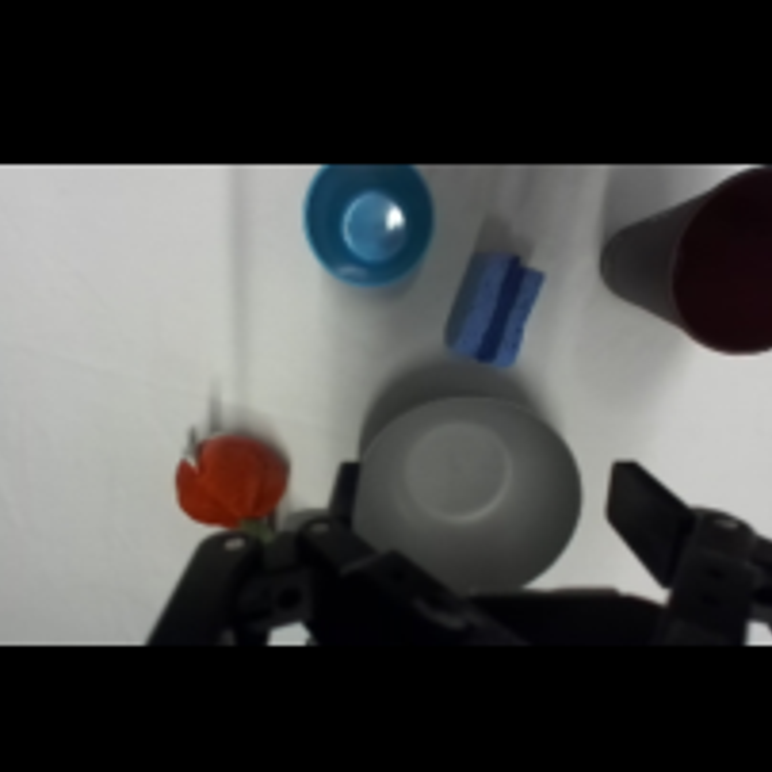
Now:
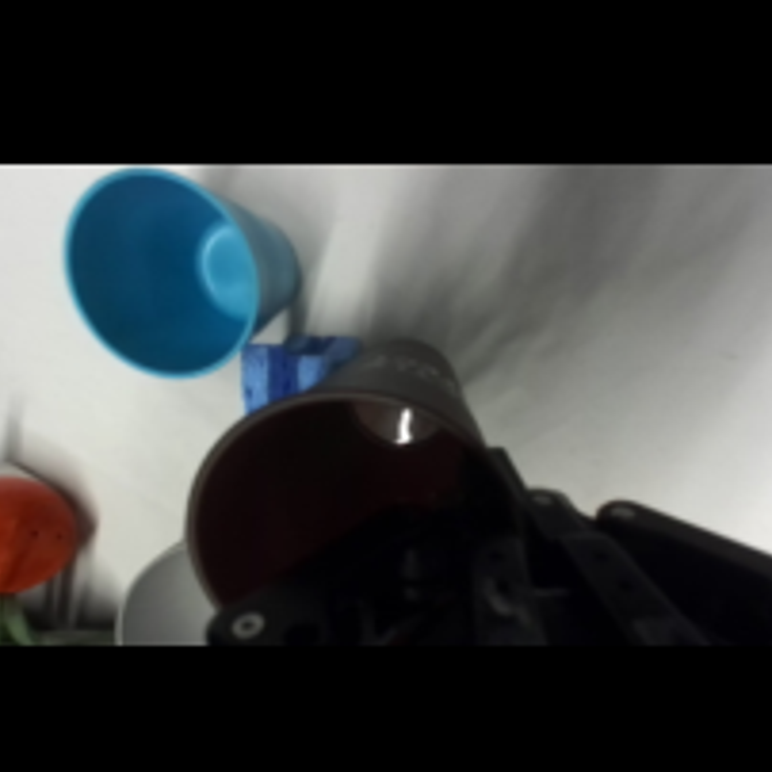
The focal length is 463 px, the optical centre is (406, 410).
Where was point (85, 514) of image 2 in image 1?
[281, 458]
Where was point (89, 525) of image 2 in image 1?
[286, 466]
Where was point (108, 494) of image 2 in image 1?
[296, 437]
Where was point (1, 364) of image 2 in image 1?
[201, 357]
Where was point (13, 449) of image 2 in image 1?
[217, 423]
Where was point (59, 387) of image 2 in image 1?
[247, 362]
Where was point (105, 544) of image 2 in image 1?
[298, 480]
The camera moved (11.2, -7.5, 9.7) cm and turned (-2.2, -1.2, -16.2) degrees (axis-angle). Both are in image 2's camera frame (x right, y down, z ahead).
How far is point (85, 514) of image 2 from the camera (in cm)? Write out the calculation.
In image 1: (281, 458)
Lens distortion: small
Corrected for the turn = (281, 458) rotated by (2.2, 1.2, 16.2) degrees = (286, 405)
Shift in x = 286 - 85 = 201 px
Pixels from centre = 286 - 406 = -120 px
Depth = (focal length * move right - pixels from centre * move ahead) / shift = (463 * 11.2 - (-120) * 9.7) / 201 = (5185.6 - (-1164)) / 201 = 6349.6 / 201 = 31.6 cm
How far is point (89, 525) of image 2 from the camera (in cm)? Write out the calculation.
In image 1: (286, 466)
Lens distortion: small
Corrected for the turn = (286, 466) rotated by (2.2, 1.2, 16.2) degrees = (288, 414)
Shift in x = 288 - 89 = 199 px
Pixels from centre = 288 - 406 = -118 px
Depth = (focal length * move right - pixels from centre * move ahead) / shift = (463 * 11.2 - (-118) * 9.7) / 199 = (5185.6 - (-1144.6)) / 199 = 6330.2 / 199 = 31.8 cm
